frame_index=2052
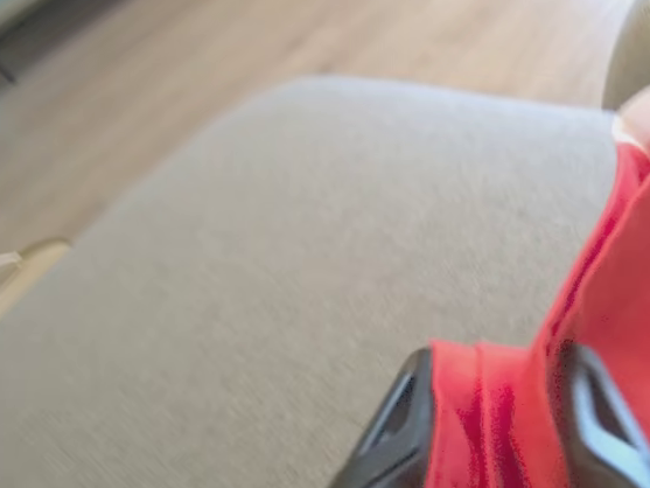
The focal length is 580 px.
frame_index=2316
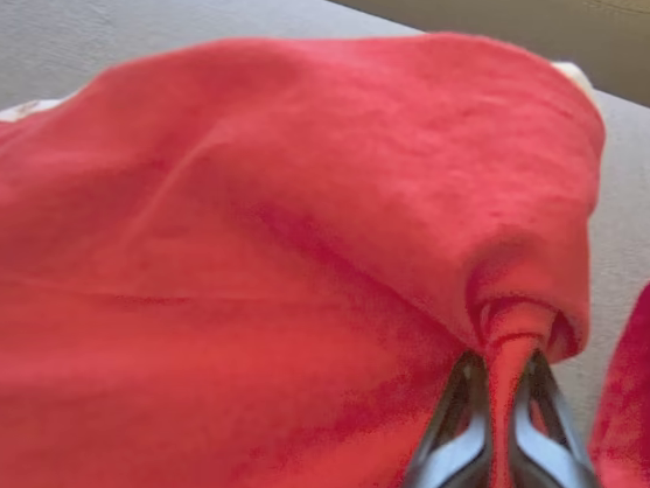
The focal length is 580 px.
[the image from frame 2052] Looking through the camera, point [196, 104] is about 5 feet away.
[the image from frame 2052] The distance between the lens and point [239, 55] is 5 feet.
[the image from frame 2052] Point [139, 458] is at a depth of 1 foot.
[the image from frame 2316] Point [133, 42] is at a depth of 1 foot.
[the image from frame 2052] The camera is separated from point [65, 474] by 1 foot.
